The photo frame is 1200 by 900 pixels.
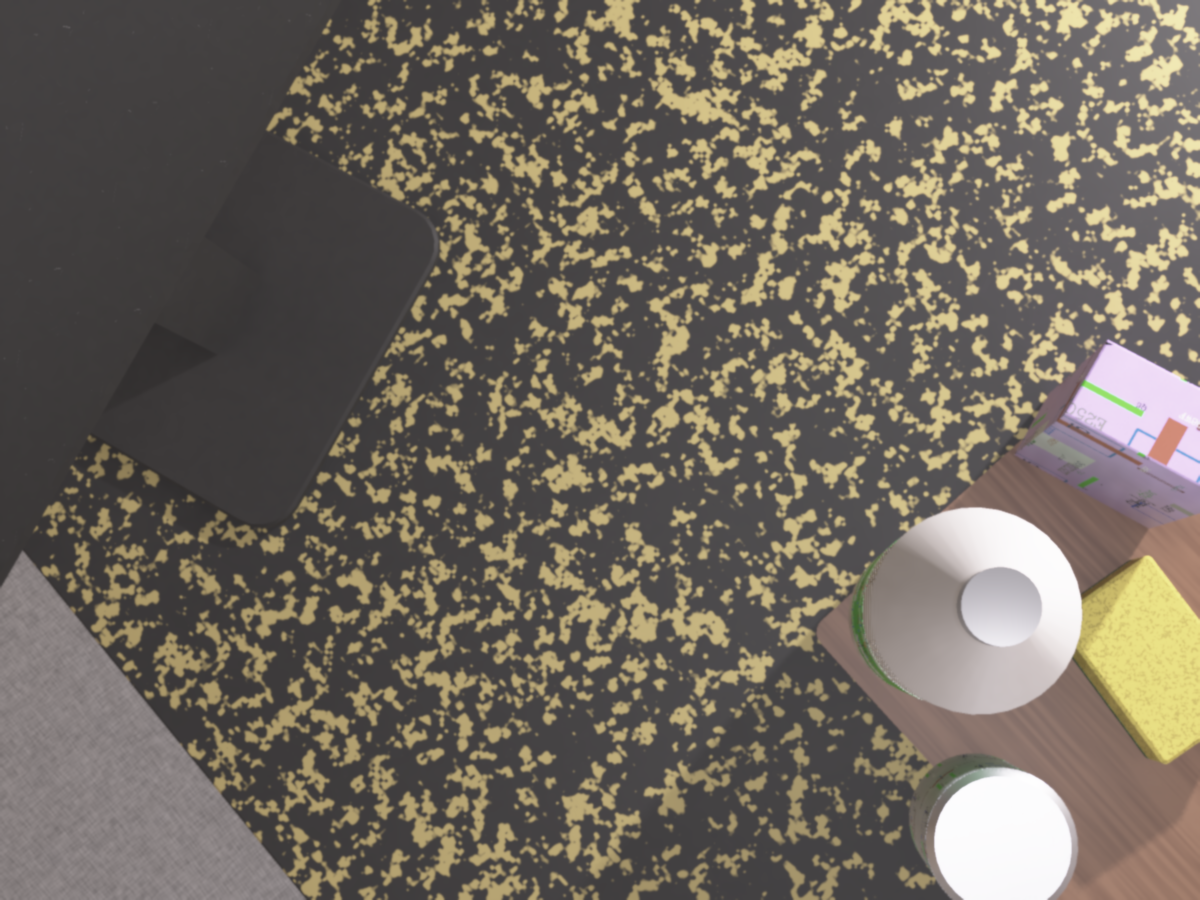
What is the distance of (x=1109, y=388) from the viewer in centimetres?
72.7

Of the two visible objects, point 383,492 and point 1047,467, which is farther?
point 383,492

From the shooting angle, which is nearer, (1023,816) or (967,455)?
(1023,816)

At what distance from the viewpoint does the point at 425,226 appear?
94.0 cm

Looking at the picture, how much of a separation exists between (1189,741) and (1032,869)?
0.432ft

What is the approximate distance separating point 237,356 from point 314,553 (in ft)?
0.429

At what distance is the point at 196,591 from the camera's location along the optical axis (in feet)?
3.080

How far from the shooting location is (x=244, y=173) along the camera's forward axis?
0.958 m

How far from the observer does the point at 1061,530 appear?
0.882 metres

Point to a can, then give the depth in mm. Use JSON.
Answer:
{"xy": [992, 831], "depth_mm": 761}

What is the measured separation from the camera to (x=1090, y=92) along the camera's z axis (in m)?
0.912

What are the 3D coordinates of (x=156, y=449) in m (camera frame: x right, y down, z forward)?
(-0.273, 0.000, 0.943)

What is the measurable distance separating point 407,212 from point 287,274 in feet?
0.274

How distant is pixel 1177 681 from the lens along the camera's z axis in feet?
2.711

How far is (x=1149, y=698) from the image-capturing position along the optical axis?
2.713ft

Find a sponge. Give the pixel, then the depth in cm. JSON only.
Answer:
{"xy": [1143, 657], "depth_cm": 83.0}

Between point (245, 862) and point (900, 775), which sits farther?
point (245, 862)

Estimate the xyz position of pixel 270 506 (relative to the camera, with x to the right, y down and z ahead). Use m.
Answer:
(-0.200, 0.034, 0.930)

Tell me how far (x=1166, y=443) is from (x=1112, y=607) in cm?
14.5
